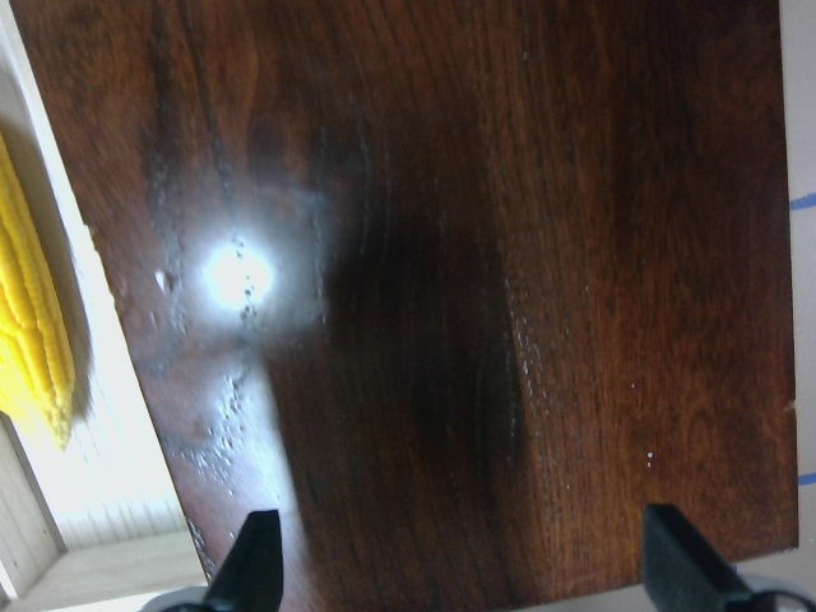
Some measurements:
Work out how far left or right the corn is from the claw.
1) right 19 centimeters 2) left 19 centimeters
2
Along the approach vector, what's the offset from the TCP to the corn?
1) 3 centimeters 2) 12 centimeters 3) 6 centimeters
2
